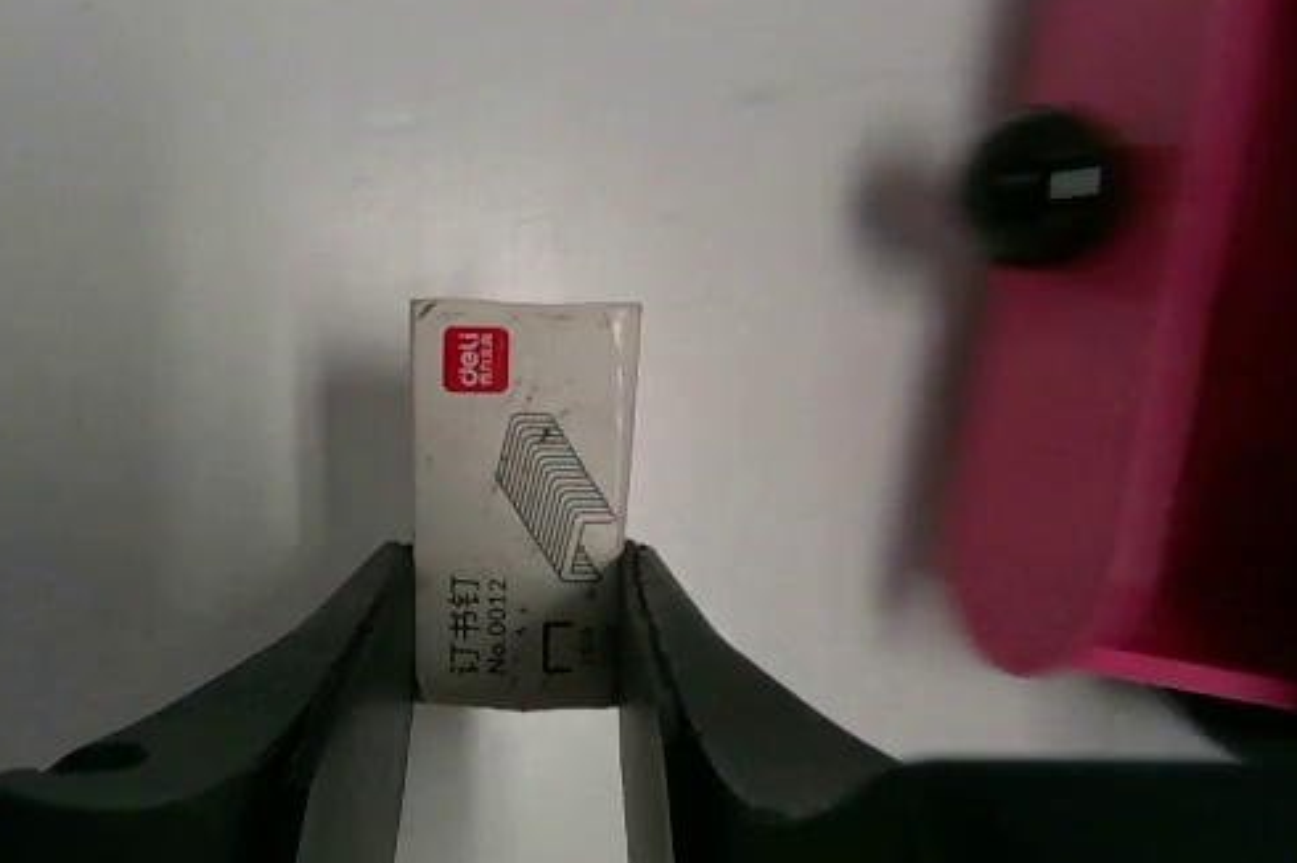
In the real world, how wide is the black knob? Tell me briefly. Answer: Just about 2.6 cm.
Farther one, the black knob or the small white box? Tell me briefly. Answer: the black knob
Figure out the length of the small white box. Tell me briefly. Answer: Somewhere around 5.3 cm.
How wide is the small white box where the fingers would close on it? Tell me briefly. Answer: About 2.7 cm.
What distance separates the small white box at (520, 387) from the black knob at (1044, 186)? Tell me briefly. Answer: approx 11.1 cm
